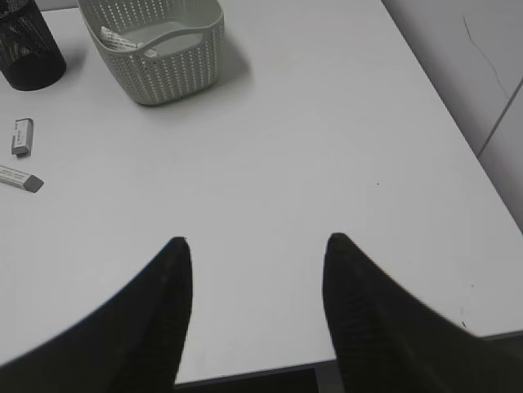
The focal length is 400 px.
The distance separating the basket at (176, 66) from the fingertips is 37.7 centimetres.
